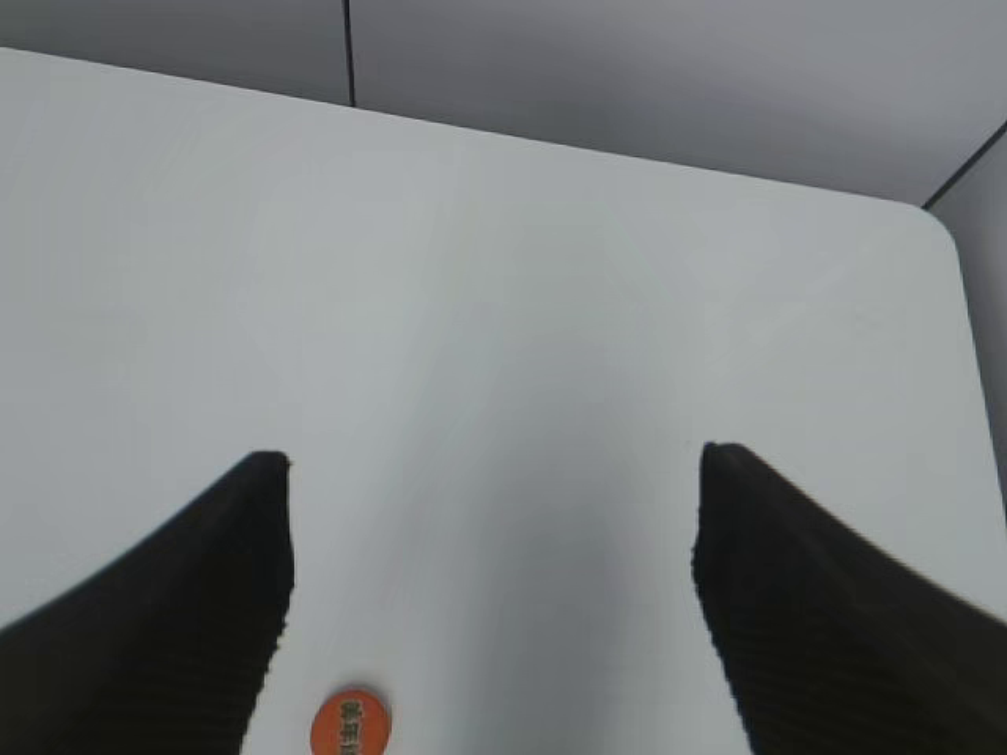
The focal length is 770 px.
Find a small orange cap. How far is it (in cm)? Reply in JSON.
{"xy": [351, 724], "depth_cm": 28.2}
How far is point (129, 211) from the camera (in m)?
0.366
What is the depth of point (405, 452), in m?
0.332
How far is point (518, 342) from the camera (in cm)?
36.2
